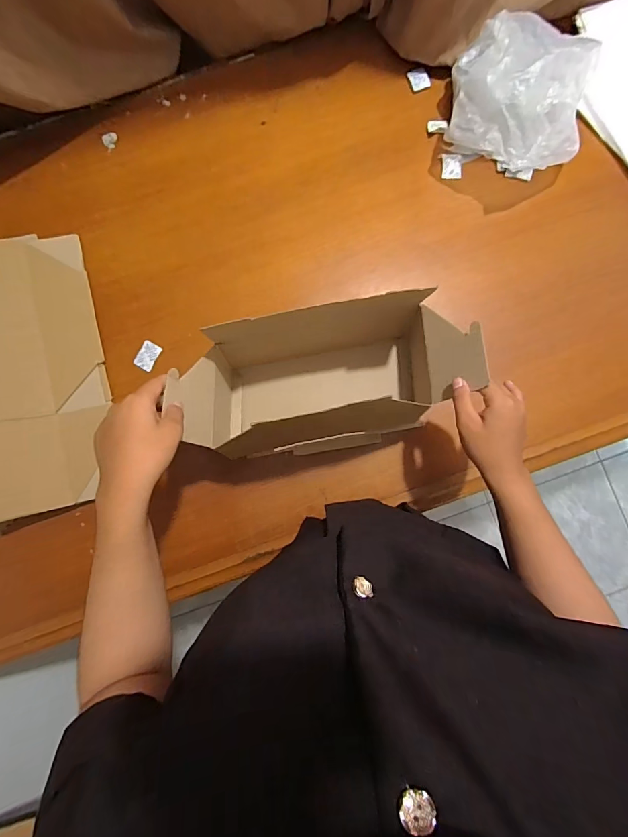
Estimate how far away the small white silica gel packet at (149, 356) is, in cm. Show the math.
Opposite edges: (154, 343), (140, 369)
Real size: about 4.5 cm
Size in pixels = sqrt((154 - 140)^2 + (369 - 343)^2) = 30 px
Focal length: about 400 px
Distance from the camera = focal length * real size / size in pixels = 400 * 4.5 / 30 = 60.0 cm
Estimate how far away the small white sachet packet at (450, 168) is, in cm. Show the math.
Opposite edges: (451, 153), (451, 180)
Real size: about 4.3 cm
Size in pixels = 180 - 153 = 27 px
Distance from the camera = focal length * real size / size in pixels = 400 * 4.3 / 27 = 63.7 cm
